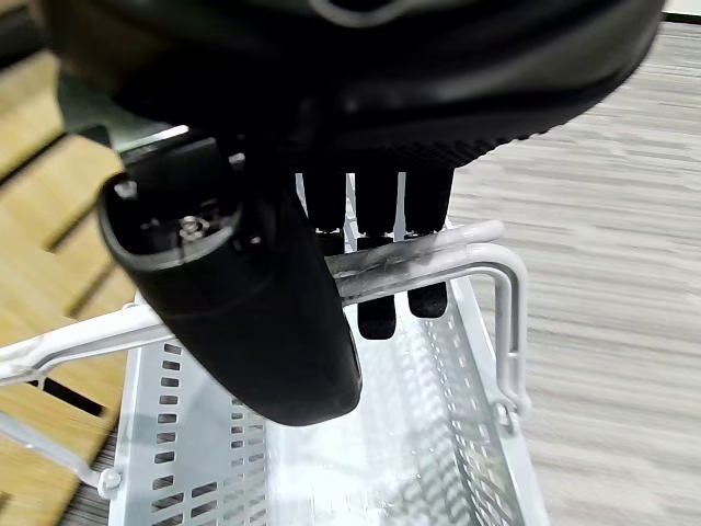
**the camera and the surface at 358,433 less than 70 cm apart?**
yes

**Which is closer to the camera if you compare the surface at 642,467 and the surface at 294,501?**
the surface at 294,501

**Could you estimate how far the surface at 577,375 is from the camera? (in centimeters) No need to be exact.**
62 cm

